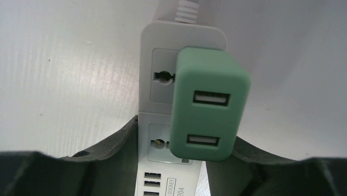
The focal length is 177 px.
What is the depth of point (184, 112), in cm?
7.2
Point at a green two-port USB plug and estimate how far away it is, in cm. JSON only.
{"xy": [208, 102], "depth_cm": 7.1}
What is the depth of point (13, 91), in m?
0.144
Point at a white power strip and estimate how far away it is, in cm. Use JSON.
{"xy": [161, 61], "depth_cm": 9.2}
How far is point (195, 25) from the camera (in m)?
0.086
